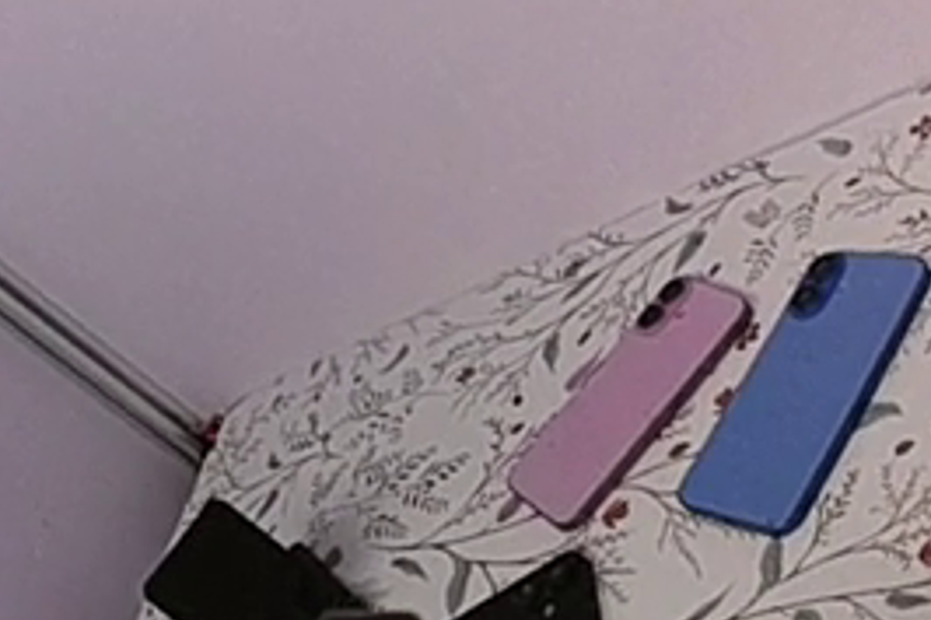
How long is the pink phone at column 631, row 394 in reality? 14.6 centimetres
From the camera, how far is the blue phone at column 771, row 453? 49.1 centimetres
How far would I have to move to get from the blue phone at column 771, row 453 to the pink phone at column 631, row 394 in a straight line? 11.0 centimetres
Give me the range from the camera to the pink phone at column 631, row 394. 58.8 centimetres
